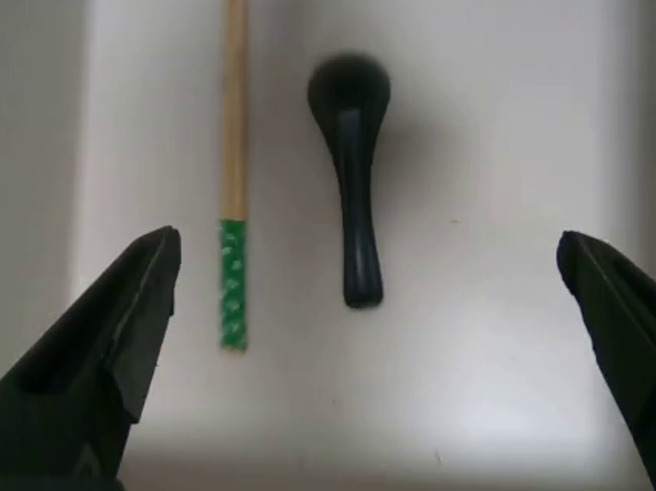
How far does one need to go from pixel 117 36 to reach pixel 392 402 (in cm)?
27.1

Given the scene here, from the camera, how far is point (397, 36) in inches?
11.47

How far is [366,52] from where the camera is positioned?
0.965 feet

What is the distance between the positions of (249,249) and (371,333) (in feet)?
0.286

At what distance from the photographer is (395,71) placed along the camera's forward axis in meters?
0.294

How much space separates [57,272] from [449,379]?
0.230m

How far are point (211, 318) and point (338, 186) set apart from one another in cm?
10.9

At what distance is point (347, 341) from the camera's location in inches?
11.48

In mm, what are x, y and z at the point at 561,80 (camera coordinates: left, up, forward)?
(-133, 94, 285)

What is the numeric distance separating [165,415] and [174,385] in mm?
18

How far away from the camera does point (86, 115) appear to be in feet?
0.997

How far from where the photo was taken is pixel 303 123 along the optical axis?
0.996 feet

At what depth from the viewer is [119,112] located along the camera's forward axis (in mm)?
305

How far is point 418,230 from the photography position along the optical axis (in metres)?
0.294

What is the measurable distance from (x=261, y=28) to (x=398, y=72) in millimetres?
87

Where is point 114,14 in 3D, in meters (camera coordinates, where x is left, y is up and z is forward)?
(0.127, 0.138, 0.302)

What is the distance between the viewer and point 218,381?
11.64 inches

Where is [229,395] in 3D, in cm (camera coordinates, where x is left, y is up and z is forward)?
(5.8, -8.8, 29.4)
